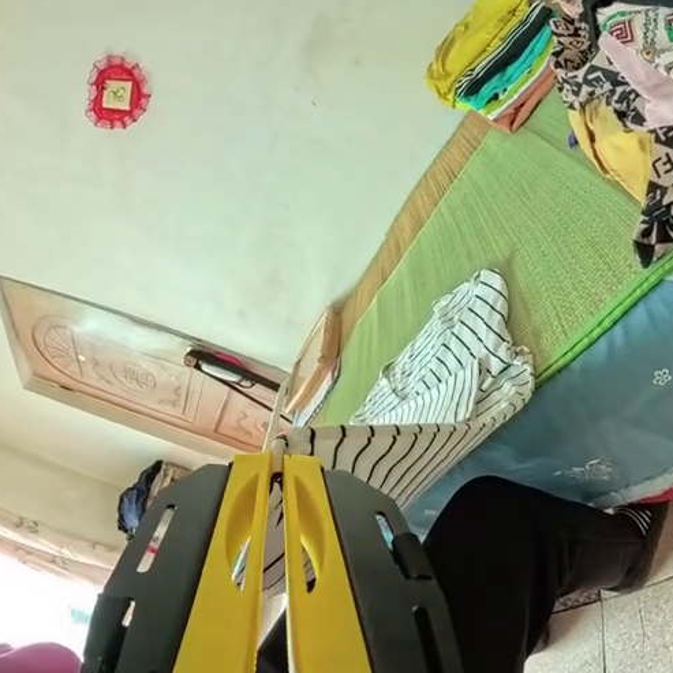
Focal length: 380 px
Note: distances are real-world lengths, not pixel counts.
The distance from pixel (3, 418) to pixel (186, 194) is 10.2 feet.
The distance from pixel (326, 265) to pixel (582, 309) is 4.3 feet.
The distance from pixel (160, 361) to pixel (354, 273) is 4.3 feet.
